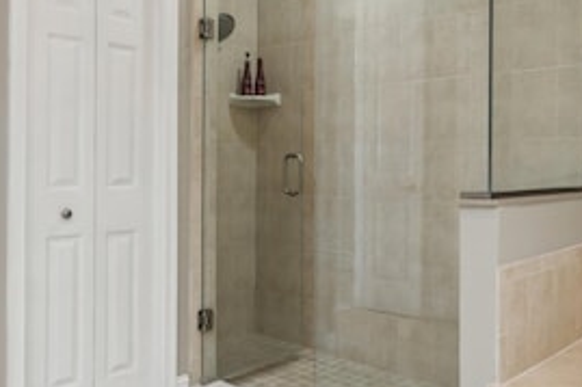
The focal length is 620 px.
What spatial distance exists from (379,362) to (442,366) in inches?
14.1

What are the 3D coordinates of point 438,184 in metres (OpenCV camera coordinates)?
(0.64, -0.04, 2.62)

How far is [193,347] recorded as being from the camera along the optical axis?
291 centimetres

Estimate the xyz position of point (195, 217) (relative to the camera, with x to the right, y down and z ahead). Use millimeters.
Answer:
(-425, 105, 2892)

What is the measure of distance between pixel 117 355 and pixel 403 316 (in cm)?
123

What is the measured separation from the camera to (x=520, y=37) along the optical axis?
213 centimetres

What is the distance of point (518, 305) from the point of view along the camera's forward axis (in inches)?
75.2

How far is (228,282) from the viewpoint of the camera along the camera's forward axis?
306 cm

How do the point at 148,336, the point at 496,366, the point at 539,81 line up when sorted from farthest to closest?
the point at 148,336 → the point at 539,81 → the point at 496,366

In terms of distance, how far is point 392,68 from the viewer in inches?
109

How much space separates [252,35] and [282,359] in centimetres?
165

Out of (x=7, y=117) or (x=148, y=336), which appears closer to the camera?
(x=7, y=117)

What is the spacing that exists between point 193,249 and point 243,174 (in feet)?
1.52

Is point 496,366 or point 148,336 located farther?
point 148,336

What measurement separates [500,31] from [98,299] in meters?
1.88

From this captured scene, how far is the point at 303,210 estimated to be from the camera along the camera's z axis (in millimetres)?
3018

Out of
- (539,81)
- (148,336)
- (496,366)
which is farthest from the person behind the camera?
(148,336)

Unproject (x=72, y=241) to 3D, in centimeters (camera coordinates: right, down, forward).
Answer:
(-85, 18, 253)

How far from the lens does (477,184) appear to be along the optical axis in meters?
2.06

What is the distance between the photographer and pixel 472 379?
1887 mm

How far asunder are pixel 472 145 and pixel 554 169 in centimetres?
32

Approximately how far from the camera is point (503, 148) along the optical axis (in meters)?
2.03

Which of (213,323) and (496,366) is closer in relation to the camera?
(496,366)
